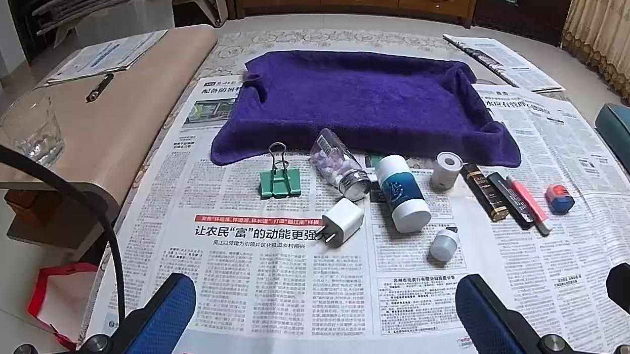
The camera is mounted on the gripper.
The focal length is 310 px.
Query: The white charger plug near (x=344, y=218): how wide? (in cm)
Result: Around 3.0 cm.
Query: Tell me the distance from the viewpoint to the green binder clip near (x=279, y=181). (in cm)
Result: Around 31.9 cm.
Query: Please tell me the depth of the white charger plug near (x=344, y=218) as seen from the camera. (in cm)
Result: Around 27.2 cm.
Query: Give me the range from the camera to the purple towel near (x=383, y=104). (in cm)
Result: Around 43.1 cm.
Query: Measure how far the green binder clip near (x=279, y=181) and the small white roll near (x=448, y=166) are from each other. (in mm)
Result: Around 178 mm.
